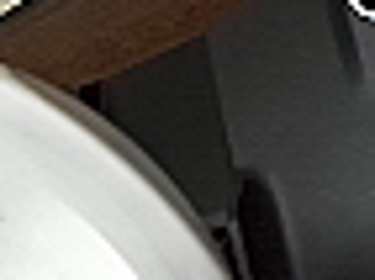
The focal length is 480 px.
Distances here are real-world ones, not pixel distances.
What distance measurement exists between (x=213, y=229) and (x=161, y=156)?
0.161 meters

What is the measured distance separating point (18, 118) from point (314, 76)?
1.341ft

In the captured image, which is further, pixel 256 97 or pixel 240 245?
pixel 256 97

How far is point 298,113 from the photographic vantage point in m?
0.476

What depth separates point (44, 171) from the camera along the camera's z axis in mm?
117

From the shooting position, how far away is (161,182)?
4.58 inches

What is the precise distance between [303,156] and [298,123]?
32 mm

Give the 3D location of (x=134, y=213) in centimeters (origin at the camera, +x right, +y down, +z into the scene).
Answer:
(-1.2, 1.7, 10.8)

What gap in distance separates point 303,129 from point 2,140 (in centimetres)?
38.9

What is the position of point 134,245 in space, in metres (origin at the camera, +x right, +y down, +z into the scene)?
(-0.013, 0.026, 0.117)

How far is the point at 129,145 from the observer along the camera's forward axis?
0.130m

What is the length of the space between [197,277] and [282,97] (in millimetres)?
397

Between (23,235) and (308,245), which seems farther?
(308,245)

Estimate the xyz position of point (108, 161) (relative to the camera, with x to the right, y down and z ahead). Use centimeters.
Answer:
(-1.7, 0.5, 10.3)

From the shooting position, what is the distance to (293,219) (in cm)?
45.4

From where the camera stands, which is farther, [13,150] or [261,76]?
[261,76]

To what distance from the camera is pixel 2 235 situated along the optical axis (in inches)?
5.71

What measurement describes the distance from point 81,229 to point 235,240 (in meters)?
0.306

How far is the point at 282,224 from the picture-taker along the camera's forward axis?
1.497 ft

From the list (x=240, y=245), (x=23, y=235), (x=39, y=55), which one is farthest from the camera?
(x=39, y=55)

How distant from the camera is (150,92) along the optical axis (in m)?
0.628

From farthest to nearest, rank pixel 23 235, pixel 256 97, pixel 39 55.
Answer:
1. pixel 39 55
2. pixel 256 97
3. pixel 23 235

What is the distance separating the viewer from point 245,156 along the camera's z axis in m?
0.490
